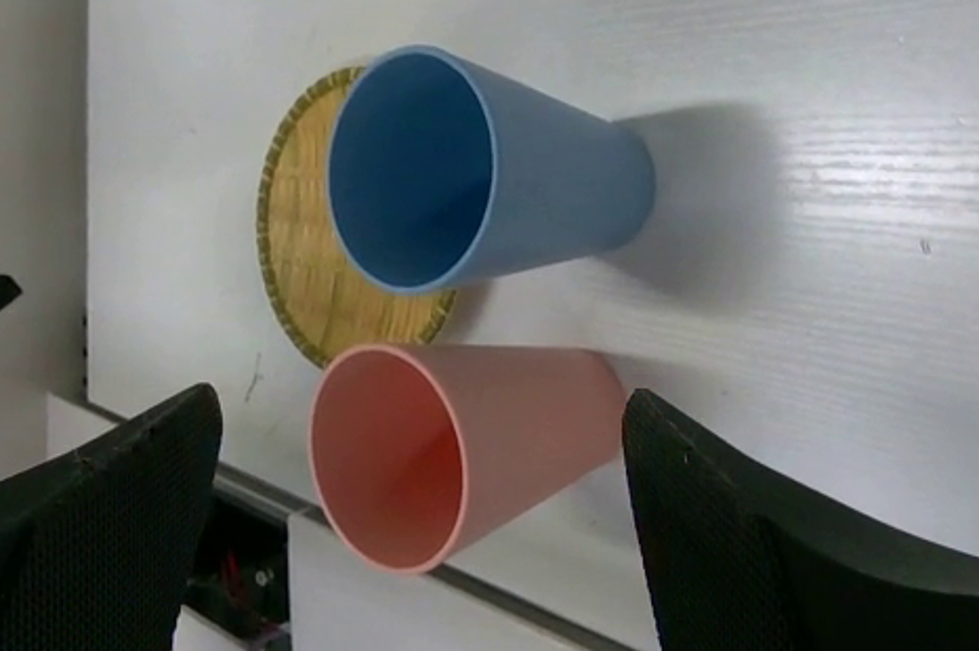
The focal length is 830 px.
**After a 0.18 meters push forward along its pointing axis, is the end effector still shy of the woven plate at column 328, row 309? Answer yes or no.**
Yes

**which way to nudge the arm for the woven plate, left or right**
Left

